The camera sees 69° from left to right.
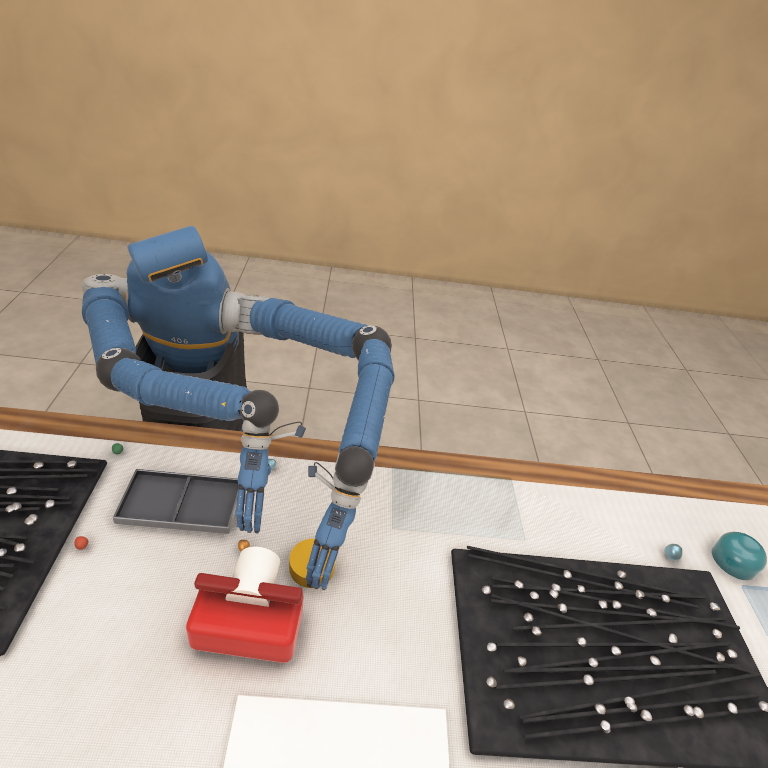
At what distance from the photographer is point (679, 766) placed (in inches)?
43.31

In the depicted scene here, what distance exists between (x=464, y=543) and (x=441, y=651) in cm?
29.9

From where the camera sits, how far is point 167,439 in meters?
1.665

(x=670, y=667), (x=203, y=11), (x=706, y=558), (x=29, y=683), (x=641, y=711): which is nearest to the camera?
(x=29, y=683)

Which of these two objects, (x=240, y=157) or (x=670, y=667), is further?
(x=240, y=157)

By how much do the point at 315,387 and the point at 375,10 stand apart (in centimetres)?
212.5

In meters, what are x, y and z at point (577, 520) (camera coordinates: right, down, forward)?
(0.545, 0.385, 1.567)

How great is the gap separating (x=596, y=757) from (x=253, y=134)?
357.3 centimetres

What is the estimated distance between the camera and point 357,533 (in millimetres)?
1436

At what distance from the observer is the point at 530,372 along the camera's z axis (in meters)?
3.392

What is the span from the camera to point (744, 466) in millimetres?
2981

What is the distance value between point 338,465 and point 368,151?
2.905m

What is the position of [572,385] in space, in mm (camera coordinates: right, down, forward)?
(1134, 9, 3345)

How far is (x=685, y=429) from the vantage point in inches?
124.43

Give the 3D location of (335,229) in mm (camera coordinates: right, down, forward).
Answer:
(-341, -1086, 3909)

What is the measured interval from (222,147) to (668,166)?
2885mm

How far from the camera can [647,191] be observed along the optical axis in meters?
3.711

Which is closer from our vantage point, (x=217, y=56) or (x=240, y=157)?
(x=217, y=56)

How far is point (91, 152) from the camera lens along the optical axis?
11.807 ft

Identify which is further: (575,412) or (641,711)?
(575,412)

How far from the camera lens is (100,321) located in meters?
1.602

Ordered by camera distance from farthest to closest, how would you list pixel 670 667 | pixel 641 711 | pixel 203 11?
pixel 203 11 > pixel 670 667 > pixel 641 711

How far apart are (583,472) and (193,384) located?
122.5 centimetres
